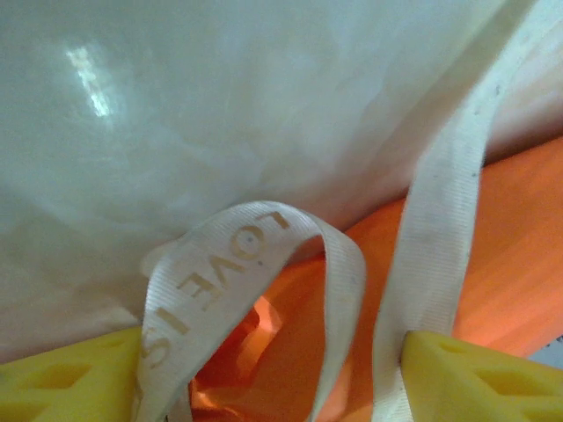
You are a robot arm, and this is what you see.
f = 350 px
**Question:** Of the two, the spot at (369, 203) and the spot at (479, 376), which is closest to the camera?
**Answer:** The spot at (479, 376).

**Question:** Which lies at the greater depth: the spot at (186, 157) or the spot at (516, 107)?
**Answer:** The spot at (516, 107).

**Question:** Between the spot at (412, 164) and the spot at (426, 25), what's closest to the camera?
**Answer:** The spot at (426, 25).

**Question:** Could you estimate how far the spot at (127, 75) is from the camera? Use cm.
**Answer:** 4.9 cm.

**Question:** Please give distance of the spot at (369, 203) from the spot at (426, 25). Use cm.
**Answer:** 6.4 cm.

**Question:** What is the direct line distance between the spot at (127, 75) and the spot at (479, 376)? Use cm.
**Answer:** 8.4 cm.

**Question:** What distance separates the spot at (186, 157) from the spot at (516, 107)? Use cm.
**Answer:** 10.7 cm.

